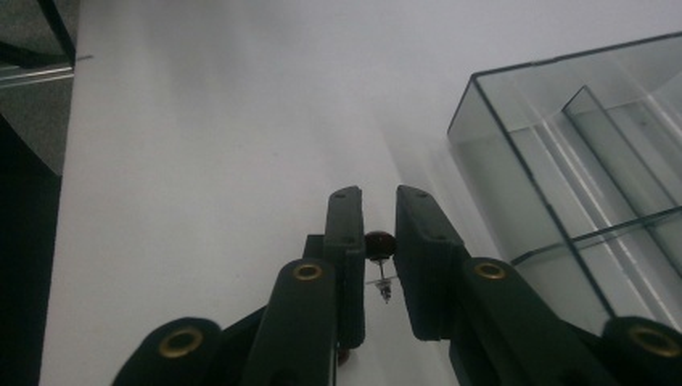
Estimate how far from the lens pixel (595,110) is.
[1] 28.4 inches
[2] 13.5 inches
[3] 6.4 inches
[3] 6.4 inches
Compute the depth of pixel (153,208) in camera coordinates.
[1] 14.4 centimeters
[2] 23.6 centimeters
[1] 14.4 centimeters
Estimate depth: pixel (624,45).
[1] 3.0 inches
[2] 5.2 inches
[2] 5.2 inches
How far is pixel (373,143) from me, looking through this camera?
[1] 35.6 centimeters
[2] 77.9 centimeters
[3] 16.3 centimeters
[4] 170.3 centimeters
[3] 16.3 centimeters
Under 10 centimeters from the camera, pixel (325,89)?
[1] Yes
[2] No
[2] No
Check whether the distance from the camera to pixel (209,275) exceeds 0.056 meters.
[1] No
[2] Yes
[2] Yes
